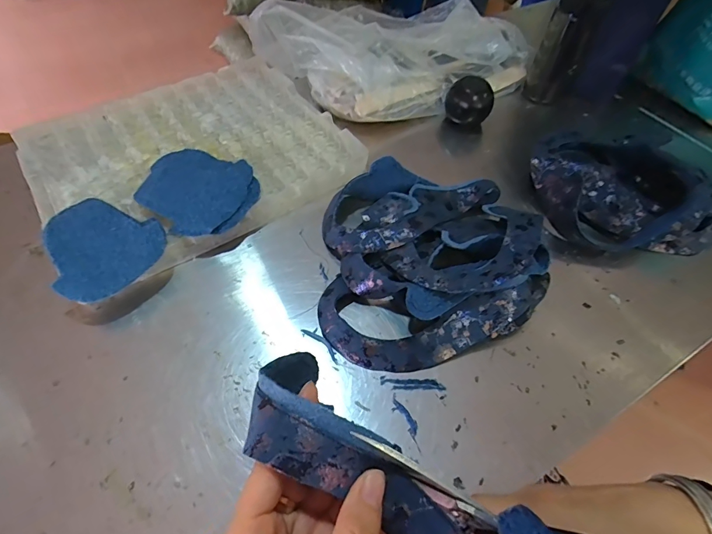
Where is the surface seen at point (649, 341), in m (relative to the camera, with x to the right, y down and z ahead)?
(0.359, 0.091, 0.471)

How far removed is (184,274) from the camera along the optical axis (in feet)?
1.644

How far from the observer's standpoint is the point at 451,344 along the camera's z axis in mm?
439

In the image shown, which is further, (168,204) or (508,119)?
(508,119)

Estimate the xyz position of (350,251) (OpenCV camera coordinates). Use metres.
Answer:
(-0.007, -0.020, 0.499)

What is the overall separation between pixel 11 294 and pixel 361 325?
1.425 ft

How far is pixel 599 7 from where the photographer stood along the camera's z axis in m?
0.642

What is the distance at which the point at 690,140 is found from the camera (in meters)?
0.755

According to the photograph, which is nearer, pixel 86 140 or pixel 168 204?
pixel 168 204

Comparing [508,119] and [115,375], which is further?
[508,119]

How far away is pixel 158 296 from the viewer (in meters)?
0.487

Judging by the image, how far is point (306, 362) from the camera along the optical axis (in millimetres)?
278

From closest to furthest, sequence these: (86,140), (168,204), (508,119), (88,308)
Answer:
(88,308), (168,204), (86,140), (508,119)

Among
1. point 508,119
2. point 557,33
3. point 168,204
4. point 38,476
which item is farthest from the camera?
point 508,119

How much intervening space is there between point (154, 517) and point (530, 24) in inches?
56.03

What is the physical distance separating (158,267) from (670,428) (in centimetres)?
165.4

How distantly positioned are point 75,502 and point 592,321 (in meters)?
0.588

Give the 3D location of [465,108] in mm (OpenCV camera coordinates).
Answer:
(195, -282, 685)

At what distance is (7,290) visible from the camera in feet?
1.576

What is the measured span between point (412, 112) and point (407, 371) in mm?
492

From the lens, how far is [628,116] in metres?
0.790

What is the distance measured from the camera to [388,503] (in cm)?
18.0

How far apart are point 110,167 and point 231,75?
30.5 cm
